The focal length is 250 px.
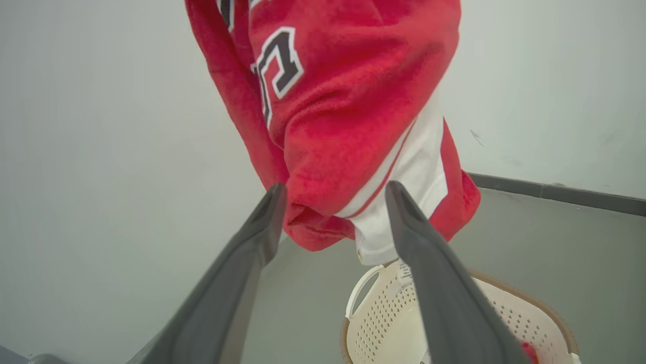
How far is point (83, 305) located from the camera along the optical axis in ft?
1.568

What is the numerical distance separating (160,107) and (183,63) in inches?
4.02

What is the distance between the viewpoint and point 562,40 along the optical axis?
0.471 meters

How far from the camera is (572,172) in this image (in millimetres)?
589

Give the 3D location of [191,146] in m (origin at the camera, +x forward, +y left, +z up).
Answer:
(0.565, 0.304, 0.115)

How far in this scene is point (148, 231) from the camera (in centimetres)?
53.9

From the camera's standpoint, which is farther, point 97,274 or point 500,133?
point 500,133

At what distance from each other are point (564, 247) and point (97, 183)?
1021mm

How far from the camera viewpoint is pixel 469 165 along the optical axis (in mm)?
764

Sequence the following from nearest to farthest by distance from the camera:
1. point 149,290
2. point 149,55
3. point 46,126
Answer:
point 46,126, point 149,55, point 149,290

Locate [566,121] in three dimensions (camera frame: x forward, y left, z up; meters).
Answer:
(0.541, -0.532, 0.169)

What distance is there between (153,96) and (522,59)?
77.4 cm

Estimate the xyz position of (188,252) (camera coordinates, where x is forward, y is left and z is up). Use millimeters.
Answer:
(609, 335, -133)

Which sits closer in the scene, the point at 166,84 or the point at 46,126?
the point at 46,126

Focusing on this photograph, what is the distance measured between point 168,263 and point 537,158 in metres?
0.940

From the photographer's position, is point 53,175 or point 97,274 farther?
point 97,274

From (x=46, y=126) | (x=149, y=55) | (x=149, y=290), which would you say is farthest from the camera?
(x=149, y=290)

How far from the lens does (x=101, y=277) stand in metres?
0.494

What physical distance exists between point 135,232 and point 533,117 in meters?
0.933

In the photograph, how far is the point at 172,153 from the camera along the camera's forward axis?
0.543m

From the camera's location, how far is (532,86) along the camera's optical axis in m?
0.549

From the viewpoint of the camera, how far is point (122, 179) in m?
0.488

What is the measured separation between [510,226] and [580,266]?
17.6cm
